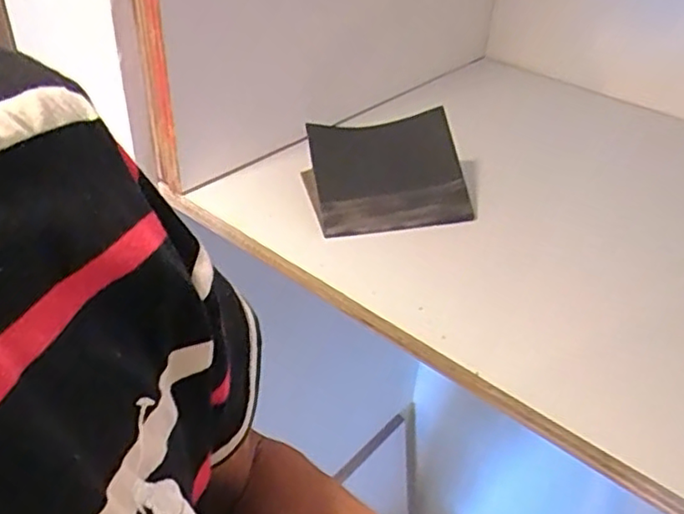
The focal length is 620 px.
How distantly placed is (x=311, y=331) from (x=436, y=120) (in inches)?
18.46

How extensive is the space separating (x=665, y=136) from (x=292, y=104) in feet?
1.835

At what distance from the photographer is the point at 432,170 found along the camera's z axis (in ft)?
1.859

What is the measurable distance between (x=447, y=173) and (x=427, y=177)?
1.8 centimetres

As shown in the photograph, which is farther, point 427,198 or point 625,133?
point 625,133

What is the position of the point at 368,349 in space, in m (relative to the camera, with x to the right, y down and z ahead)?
(0.046, 0.161, 1.085)

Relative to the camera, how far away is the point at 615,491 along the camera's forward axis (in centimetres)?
126.7

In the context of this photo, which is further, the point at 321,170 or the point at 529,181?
the point at 529,181

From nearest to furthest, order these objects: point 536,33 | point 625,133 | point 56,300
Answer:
point 56,300, point 536,33, point 625,133

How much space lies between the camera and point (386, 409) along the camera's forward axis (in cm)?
134.2

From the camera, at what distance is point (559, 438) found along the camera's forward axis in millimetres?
394

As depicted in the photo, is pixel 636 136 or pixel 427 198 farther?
pixel 636 136

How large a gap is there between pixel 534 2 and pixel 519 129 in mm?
483

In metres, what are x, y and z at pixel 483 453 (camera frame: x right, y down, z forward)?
(0.334, 0.461, 1.473)

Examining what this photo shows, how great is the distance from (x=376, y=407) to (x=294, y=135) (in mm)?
835

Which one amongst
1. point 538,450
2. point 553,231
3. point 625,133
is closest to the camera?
point 625,133

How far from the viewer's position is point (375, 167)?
1.845 ft

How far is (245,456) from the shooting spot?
0.329m

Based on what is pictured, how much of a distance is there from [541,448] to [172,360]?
1.298 meters

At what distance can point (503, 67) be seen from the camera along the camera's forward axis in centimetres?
88.4

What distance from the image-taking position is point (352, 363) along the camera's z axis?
108.1cm

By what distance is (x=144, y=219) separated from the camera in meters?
0.227

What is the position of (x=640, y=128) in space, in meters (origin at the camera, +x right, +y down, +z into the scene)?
(0.407, -0.175, 0.845)
